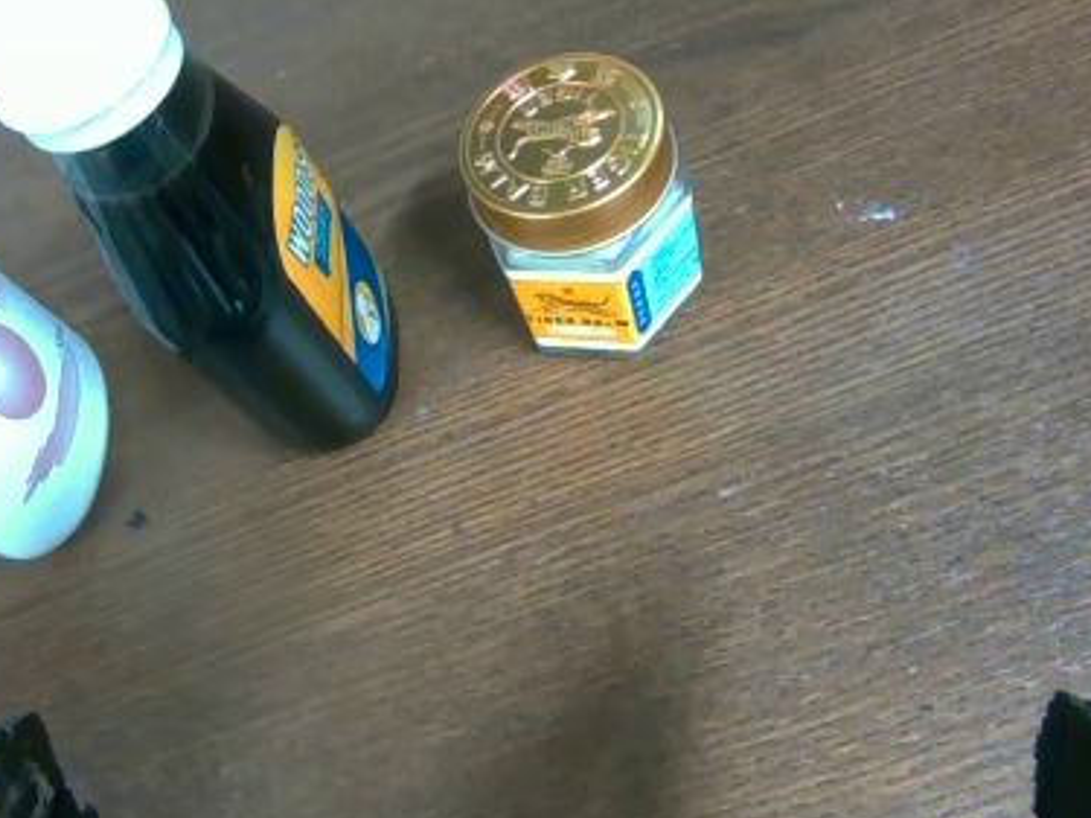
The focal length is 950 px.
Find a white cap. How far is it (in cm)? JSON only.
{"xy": [48, 27], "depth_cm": 12.7}
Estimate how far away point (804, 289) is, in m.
0.203
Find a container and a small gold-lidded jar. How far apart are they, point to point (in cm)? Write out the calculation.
Container: pixel (242, 266), depth ≈ 16.3 cm
Small gold-lidded jar: pixel (571, 167), depth ≈ 16.7 cm
Gap across the image ≈ 6.0 cm
Depth gap = 16.7 - 16.3 = 0.4 cm
Straight-line distance = √(gap across the image² + depth gap²) = √(6.0² + 0.4²) = 6.0 cm
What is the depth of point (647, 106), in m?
0.169
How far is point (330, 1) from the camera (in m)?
0.289
